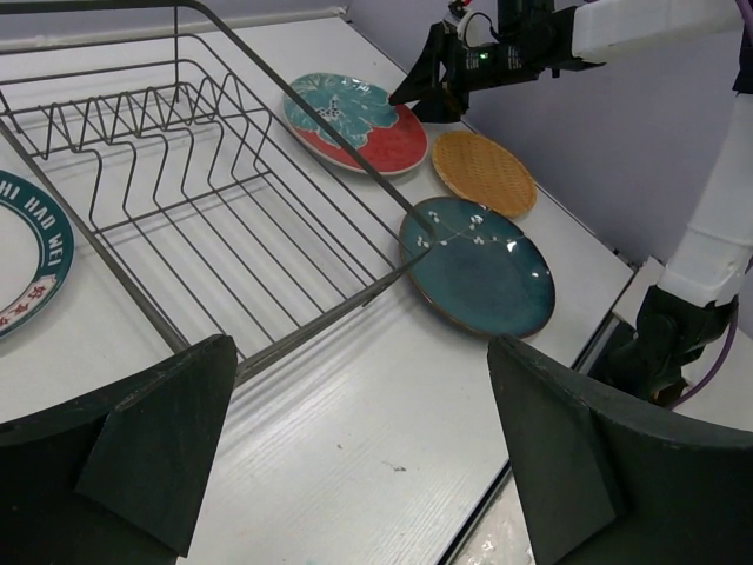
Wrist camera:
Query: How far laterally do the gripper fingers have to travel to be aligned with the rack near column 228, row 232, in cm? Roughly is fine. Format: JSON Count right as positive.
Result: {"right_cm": -15}
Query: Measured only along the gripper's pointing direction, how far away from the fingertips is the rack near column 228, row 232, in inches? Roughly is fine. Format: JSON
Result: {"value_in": 11}
